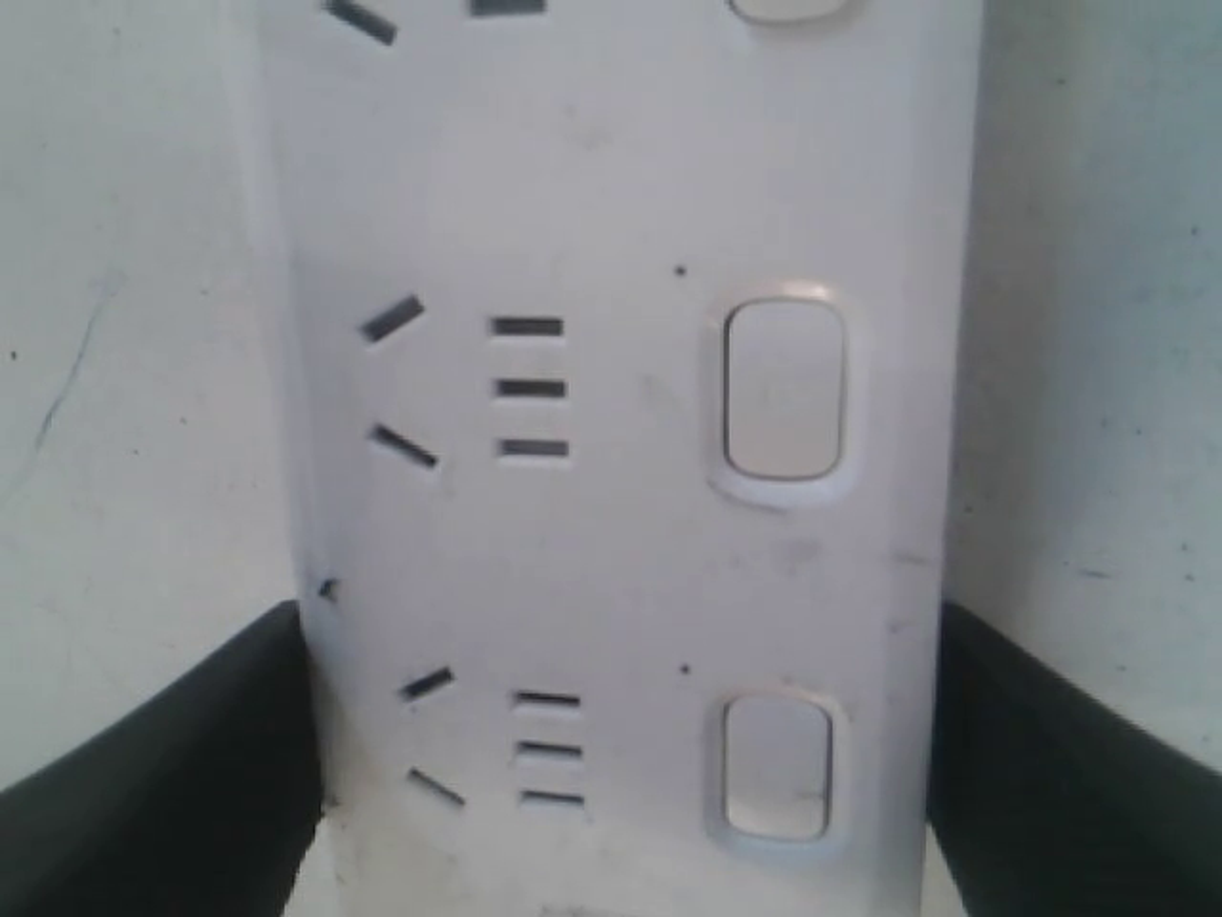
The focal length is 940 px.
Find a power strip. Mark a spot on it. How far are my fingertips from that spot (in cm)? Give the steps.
Where the fingertips would meet: at (620, 666), depth ≈ 12.0 cm
Power strip: at (613, 262), depth ≈ 7.7 cm
Ahead = object depth - fingertip depth = 7.7 - 12.0 = -4.3 cm
Right of the fingertips ≈ -0.1 cm
Down from the fingertips ≈ -4.5 cm
Total distance = sqrt(ahead^2 + right^2 + down^2) = sqrt((-4.3)^2 + (-0.1)^2 + (-4.5)^2) = 6.2 cm
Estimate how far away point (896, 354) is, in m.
0.077
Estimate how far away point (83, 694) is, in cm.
14.3
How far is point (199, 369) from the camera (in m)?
0.124
